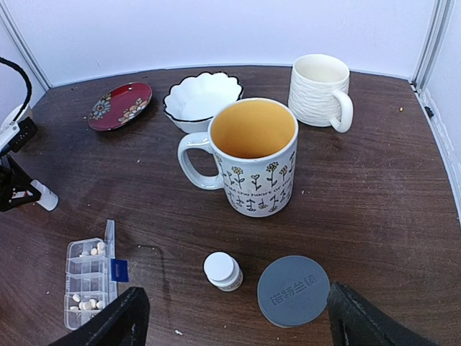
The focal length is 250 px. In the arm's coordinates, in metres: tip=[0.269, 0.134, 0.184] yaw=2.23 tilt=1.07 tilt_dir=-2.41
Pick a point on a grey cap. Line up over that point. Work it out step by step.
Grey cap: pixel (293, 286)
Spot straight below the gripper: (259, 319)
Offset right in the image ≈ 0.029 m
Offset up in the image ≈ 0.017 m
Image right, in the arm's axes = (cos(yaw), sin(yaw)) = (cos(2.23), sin(2.23)) = (-0.612, 0.790)
Image up, in the arm's axes = (-sin(yaw), cos(yaw)) = (-0.790, -0.612)
Move = offset right · image right + offset up · image up = 0.029 · (-0.612, 0.790) + 0.017 · (-0.790, -0.612) = (-0.031, 0.013) m
Target = tip + move = (0.269, 0.134) + (-0.031, 0.013) = (0.238, 0.147) m
Length of the move = √((-0.031)² + 0.013²) = 0.034 m
Lined up before moving (within 0.02 m)? 0.034 ≥ 0.02, so no
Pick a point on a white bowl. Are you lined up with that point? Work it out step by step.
White bowl: pixel (194, 100)
Spot straight below the gripper: (259, 319)
Offset right in the image ≈ -0.098 m
Offset up in the image ≈ 0.365 m
Image right, in the arm's axes = (cos(yaw), sin(yaw)) = (cos(2.23), sin(2.23)) = (-0.612, 0.790)
Image up, in the arm's axes = (-sin(yaw), cos(yaw)) = (-0.790, -0.612)
Move = offset right · image right + offset up · image up = -0.098 · (-0.612, 0.790) + 0.365 · (-0.790, -0.612) = (-0.228, -0.301) m
Target = tip + move = (0.269, 0.134) + (-0.228, -0.301) = (0.041, -0.167) m
Length of the move = √((-0.228)² + (-0.301)²) = 0.378 m
Lined up (within 0.02 m)? 0.378 ≥ 0.02, so no
